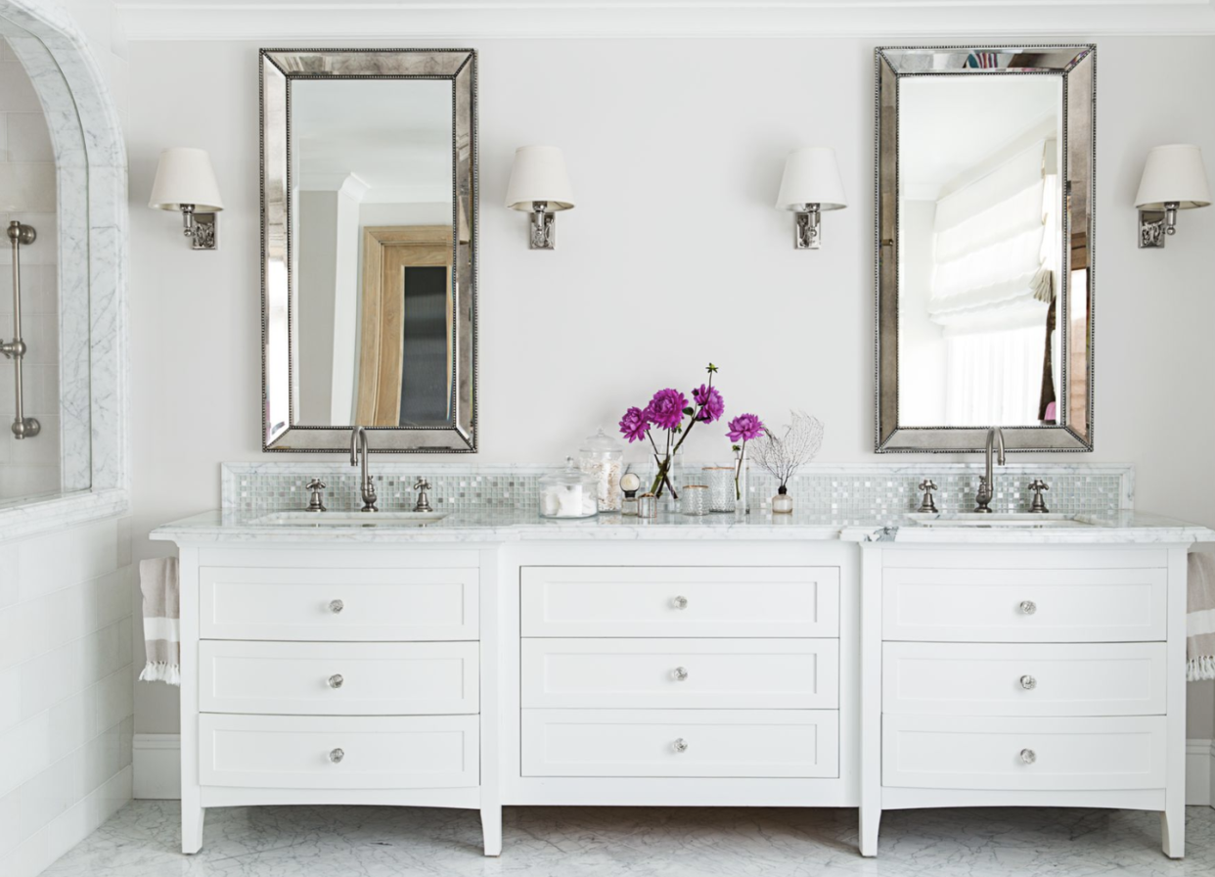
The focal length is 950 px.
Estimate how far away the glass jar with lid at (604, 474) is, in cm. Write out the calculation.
Opposite edges: (601, 428), (599, 511)
True size ≈ 23.9 cm
Size in pixels = sqrt((601 - 599)^2 + (511 - 428)^2) = 83 px
Depth = focal length * true size / size in pixels = 950 * 23.9 / 83 = 273.6 cm
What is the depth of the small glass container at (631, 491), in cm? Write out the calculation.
Opposite edges: (630, 472), (630, 515)
True size ≈ 12.2 cm
Size in pixels = 515 - 472 = 43 px
Depth = focal length * true size / size in pixels = 950 * 12.2 / 43 = 269.5 cm
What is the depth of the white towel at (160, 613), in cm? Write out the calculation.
Opposite edges: (160, 558), (160, 680)
True size ≈ 32.4 cm
Size in pixels = 680 - 558 = 122 px
Depth = focal length * true size / size in pixels = 950 * 32.4 / 122 = 252.3 cm
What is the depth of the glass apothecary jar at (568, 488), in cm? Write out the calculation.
Opposite edges: (568, 458), (567, 518)
True size ≈ 16.0 cm
Size in pixels = sqrt((568 - 567)^2 + (518 - 458)^2) = 60 px
Depth = focal length * true size / size in pixels = 950 * 16.0 / 60 = 253.3 cm
